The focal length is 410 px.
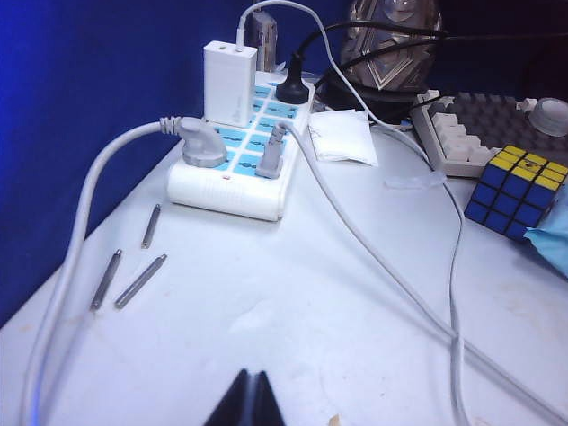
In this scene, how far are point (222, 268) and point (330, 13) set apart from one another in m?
0.463

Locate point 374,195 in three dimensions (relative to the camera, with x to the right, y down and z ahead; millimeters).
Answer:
(87, -17, 389)

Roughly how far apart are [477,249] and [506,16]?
0.389 meters

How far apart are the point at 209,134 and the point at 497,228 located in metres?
0.262

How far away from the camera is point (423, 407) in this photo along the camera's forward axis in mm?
227

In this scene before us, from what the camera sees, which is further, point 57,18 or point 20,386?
point 57,18

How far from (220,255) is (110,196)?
10.6 centimetres

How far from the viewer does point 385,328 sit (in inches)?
10.53

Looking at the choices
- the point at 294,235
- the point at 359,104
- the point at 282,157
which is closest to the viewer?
the point at 294,235

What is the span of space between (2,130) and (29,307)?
0.361 feet

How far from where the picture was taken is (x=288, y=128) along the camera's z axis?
14.55 inches

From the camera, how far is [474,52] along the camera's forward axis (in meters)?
0.582

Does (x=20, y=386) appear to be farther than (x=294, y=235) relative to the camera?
No

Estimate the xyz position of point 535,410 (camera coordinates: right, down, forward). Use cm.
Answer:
(14.3, 11.3, 23.0)

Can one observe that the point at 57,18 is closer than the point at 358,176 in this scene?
Yes

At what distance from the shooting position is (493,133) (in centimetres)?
43.9

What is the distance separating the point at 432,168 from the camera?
17.30 inches

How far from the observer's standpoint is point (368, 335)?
0.859 ft

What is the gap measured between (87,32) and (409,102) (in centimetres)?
37.3

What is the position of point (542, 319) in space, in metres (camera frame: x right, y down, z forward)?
(0.182, 0.075, 0.285)

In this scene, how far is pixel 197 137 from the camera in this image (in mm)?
318

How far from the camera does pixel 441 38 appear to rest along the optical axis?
485 mm

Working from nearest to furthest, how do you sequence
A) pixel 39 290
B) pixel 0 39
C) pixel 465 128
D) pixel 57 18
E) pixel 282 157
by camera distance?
pixel 0 39
pixel 57 18
pixel 39 290
pixel 282 157
pixel 465 128
